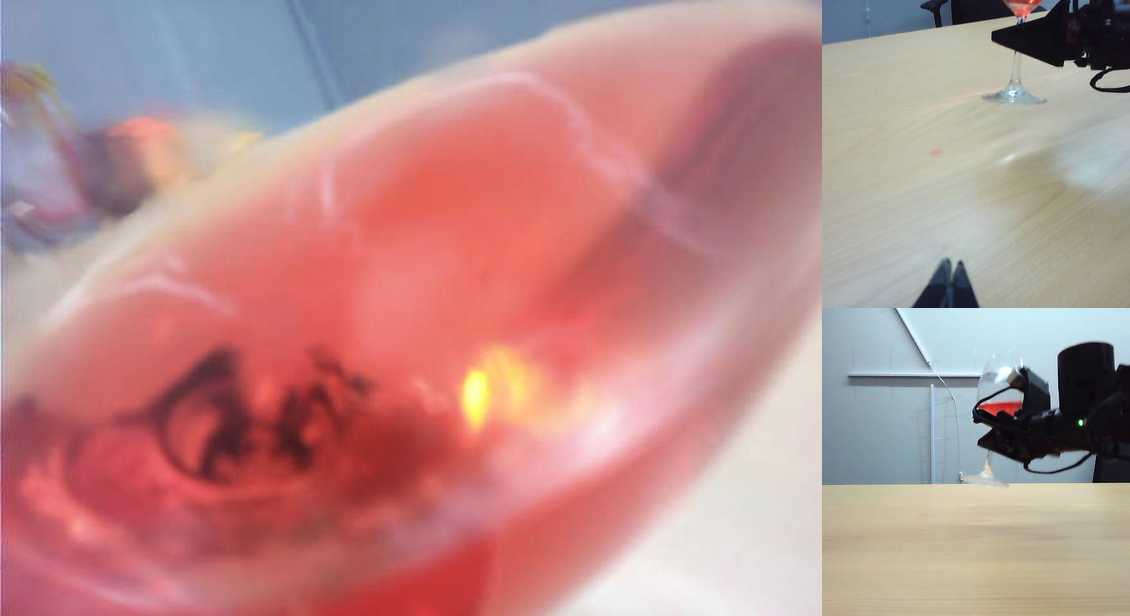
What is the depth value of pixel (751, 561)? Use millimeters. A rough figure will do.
The camera is 191 mm from pixel (751, 561).
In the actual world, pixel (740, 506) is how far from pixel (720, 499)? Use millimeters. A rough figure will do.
They're about 7 mm apart.
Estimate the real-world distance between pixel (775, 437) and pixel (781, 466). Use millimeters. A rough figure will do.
About 15 mm, straight-line.
